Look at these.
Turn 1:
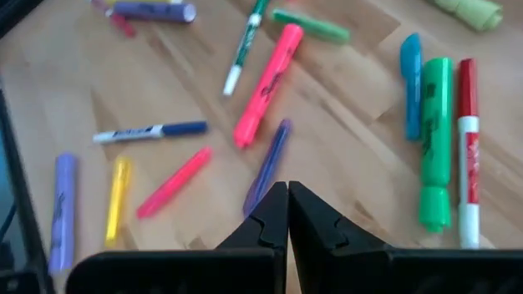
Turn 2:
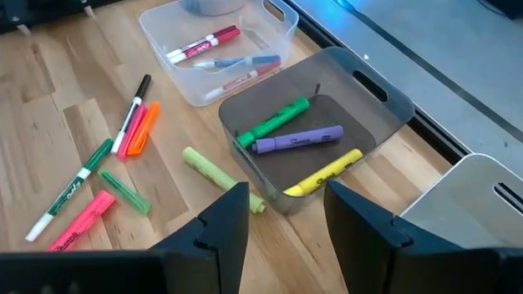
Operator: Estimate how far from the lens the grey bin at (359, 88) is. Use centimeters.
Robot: 36.6
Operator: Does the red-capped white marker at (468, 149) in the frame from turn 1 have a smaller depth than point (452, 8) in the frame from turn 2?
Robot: Yep
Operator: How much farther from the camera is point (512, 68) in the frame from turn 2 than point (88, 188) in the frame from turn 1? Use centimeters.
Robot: 153.6
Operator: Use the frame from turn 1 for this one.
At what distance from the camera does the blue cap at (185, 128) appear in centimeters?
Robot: 25.9
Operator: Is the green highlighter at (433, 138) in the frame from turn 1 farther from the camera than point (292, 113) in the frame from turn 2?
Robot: Nope
